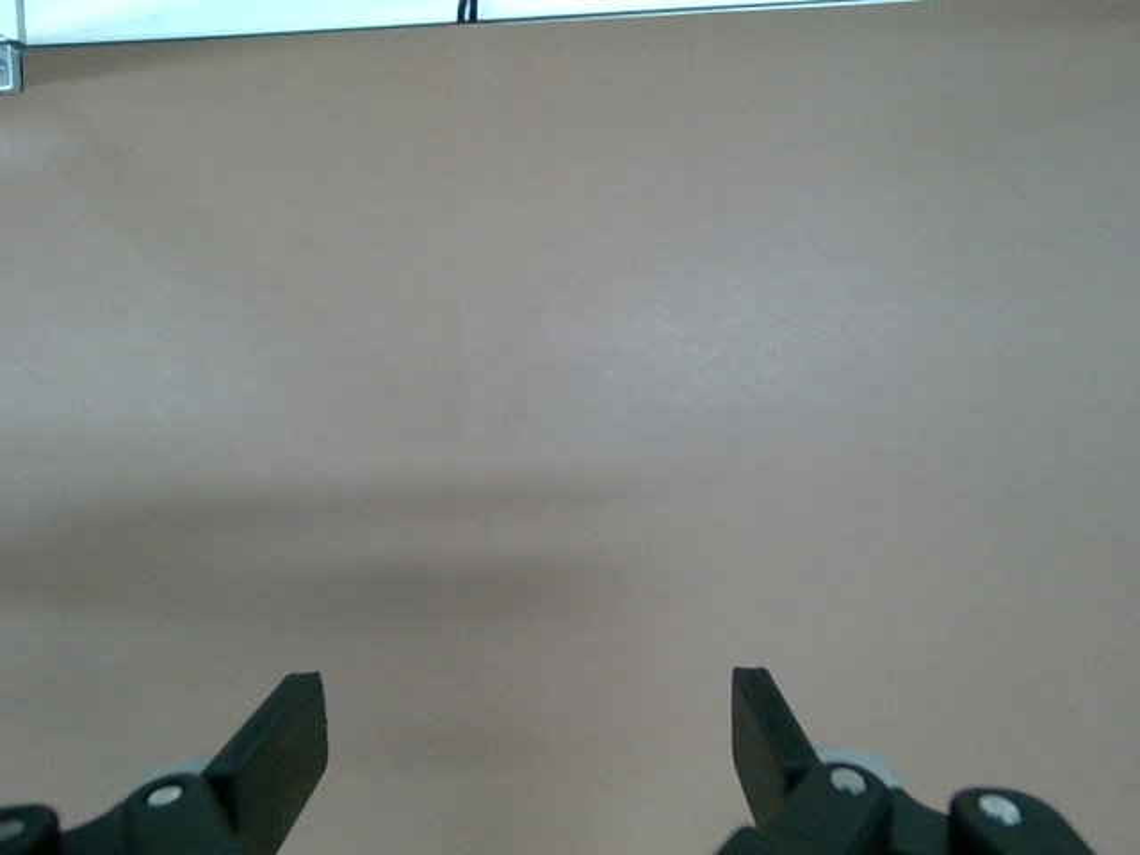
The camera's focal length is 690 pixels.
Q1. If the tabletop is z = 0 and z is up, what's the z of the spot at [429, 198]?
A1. 0.000 m

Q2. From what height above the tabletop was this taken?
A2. 0.617 m

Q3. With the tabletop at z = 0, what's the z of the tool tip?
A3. 0.457 m

